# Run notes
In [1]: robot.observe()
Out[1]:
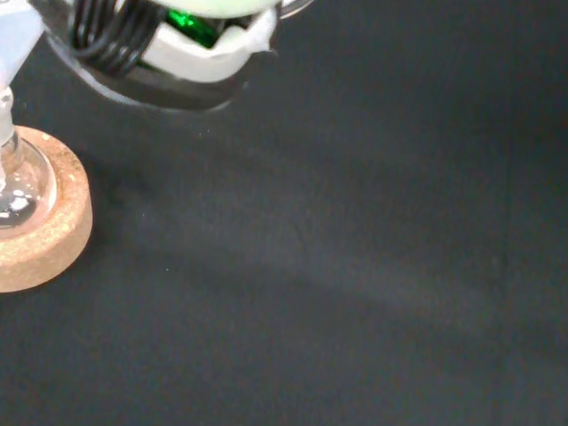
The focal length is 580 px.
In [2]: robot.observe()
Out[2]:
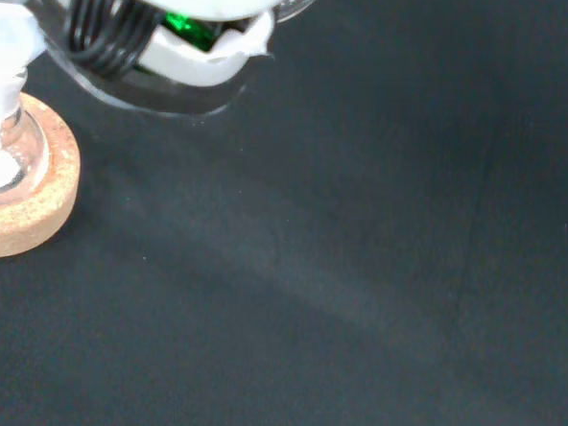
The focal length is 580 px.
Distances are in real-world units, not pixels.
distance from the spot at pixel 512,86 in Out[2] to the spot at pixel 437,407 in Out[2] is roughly 282 millimetres
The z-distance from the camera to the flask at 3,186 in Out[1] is 261 millimetres.
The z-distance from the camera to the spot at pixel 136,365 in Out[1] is 279 millimetres.
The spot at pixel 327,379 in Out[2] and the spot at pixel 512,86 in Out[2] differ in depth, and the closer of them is the spot at pixel 327,379 in Out[2].
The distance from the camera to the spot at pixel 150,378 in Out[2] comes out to 287 millimetres.
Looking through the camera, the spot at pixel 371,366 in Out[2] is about 334 millimetres away.
